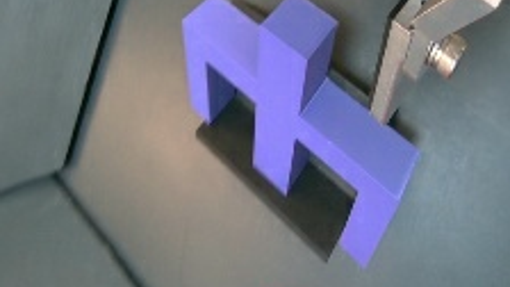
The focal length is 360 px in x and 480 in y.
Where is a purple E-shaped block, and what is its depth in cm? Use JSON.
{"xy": [281, 64], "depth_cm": 18.8}
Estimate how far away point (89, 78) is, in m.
0.373
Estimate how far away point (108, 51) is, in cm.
35.6
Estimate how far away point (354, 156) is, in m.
0.190
